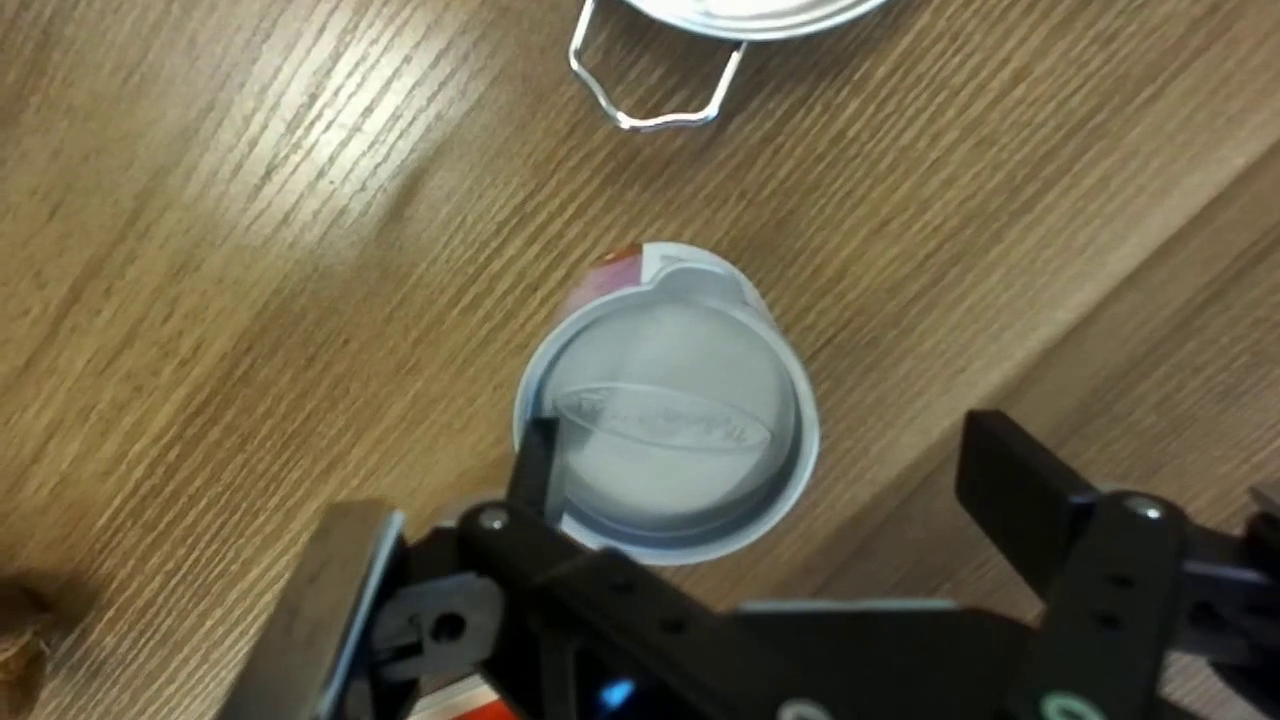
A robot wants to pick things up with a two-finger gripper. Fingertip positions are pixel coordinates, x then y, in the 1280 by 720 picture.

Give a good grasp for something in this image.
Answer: [[641, 48], [732, 167]]

